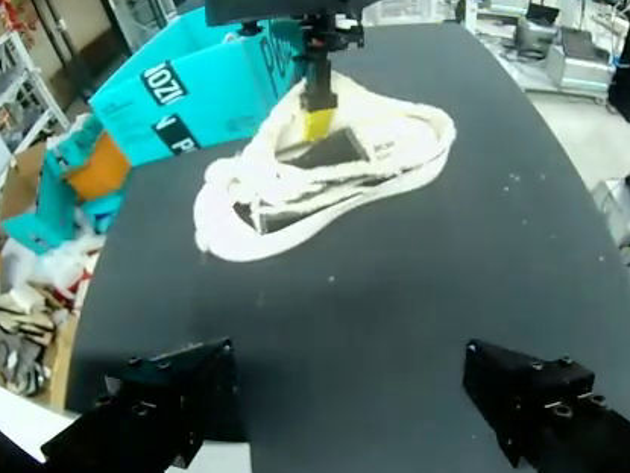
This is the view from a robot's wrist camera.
From where this photo was taken, how far away is the point at 365,250? 314 millimetres
Tell me the distance from the camera to the point at 360,394. 239 millimetres
Distance from the point at 521,181 to the point at 365,250? 207 millimetres
Taking depth into account, what's the distance between the point at 468,184 and the point at 307,325? 233 millimetres
In this picture, how far from the camera is the point at 468,184? 331 millimetres
